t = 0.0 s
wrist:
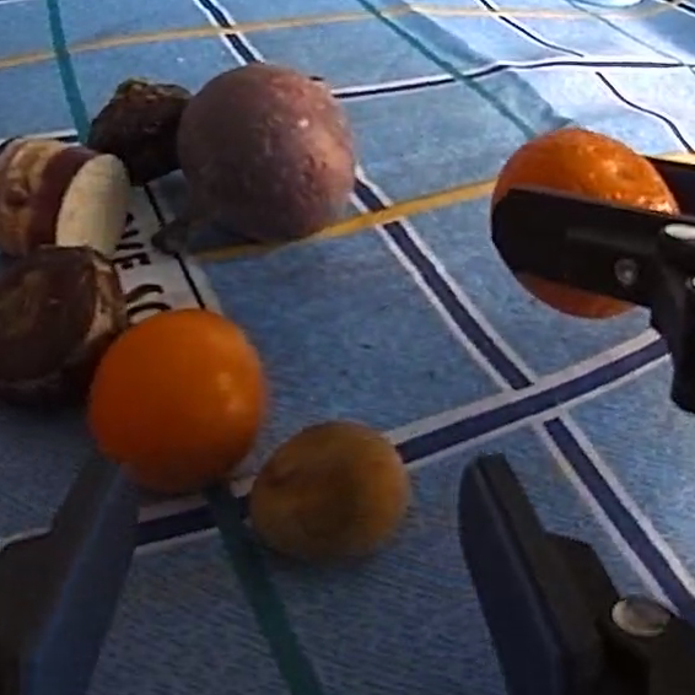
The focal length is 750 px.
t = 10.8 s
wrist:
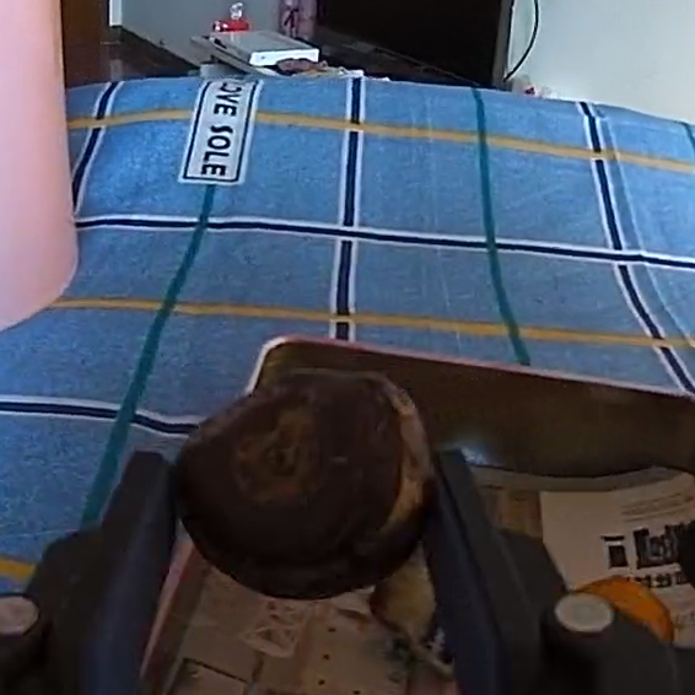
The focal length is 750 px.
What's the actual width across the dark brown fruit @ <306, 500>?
approximately 0.039 m
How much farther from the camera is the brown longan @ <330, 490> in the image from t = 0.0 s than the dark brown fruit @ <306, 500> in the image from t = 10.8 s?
0.022 m
